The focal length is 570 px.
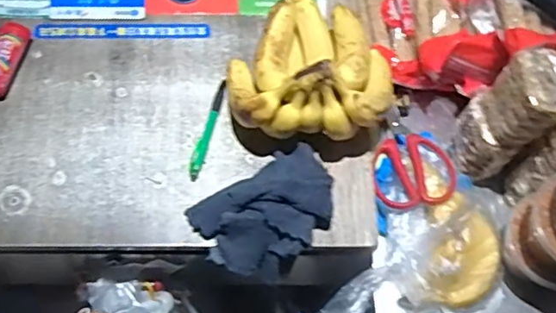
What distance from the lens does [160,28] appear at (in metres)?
0.745

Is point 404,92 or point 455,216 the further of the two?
point 404,92

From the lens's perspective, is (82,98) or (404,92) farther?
(404,92)

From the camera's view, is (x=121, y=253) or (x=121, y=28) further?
(x=121, y=28)

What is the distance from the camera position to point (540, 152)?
64.8 centimetres

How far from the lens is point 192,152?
0.670 metres

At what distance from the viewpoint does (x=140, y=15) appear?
0.750m

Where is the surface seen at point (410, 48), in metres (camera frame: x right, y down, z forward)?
(0.176, -0.143, 0.775)

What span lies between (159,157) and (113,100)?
9.6 centimetres

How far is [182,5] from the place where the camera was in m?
0.766

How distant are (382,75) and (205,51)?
0.226 metres

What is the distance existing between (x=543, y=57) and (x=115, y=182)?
18.94 inches

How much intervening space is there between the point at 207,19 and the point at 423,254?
40.3 cm

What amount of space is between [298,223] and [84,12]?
0.399 m

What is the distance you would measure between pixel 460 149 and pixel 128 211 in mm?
418

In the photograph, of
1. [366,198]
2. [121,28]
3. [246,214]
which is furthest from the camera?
[121,28]

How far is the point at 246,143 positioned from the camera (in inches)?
27.16

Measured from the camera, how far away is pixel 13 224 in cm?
62.0

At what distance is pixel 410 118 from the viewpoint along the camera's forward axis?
776mm

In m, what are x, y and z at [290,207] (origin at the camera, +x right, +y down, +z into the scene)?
(0.013, 0.054, 0.612)

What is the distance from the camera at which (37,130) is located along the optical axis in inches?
26.41

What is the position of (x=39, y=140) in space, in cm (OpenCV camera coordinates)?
(-28.0, -1.9, 66.6)

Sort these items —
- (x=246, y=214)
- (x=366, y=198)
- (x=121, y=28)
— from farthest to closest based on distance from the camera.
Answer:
(x=121, y=28)
(x=366, y=198)
(x=246, y=214)
